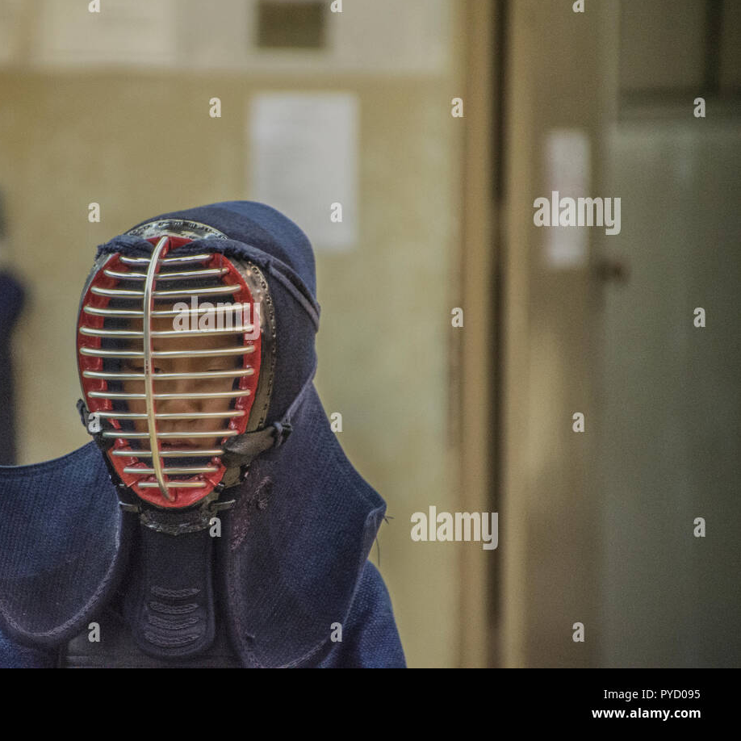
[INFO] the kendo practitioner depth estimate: 1.2 m
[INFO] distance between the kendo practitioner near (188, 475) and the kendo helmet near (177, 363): 0.1 m
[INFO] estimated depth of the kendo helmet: 1.2 m
